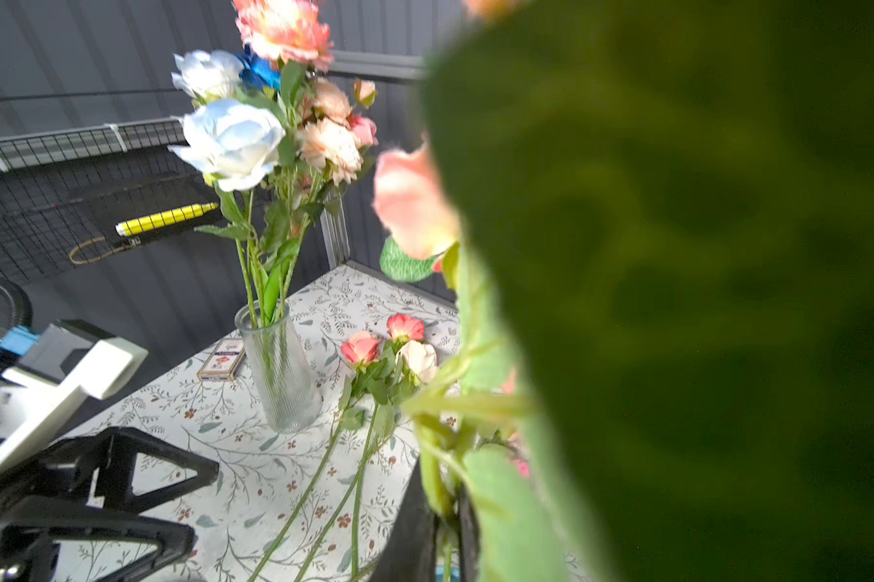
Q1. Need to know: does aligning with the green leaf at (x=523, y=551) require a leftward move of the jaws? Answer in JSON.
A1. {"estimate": false}

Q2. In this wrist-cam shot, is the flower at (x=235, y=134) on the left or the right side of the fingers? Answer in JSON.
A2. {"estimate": "left"}

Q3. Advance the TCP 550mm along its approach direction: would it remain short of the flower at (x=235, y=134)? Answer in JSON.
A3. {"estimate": false}

